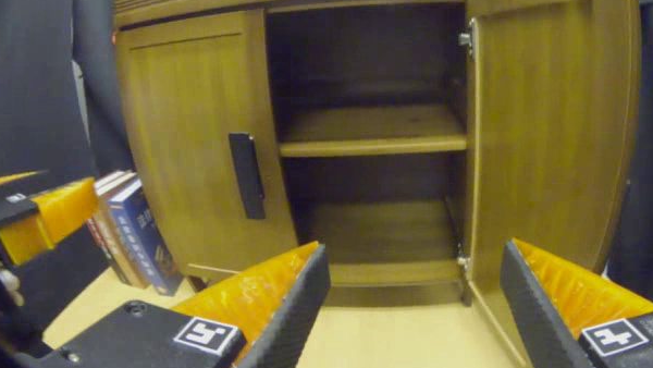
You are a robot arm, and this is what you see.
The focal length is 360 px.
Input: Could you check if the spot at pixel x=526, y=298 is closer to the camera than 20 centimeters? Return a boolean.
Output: true
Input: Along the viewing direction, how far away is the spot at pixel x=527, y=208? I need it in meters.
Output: Looks like 0.274 meters.
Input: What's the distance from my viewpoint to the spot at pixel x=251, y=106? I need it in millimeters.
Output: Around 459 millimeters.
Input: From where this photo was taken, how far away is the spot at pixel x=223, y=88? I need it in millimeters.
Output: 453 millimeters.
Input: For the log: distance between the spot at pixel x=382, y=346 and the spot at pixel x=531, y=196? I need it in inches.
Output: Just about 16.8 inches.
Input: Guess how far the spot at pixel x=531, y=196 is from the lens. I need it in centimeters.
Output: 26.2 centimeters or so.
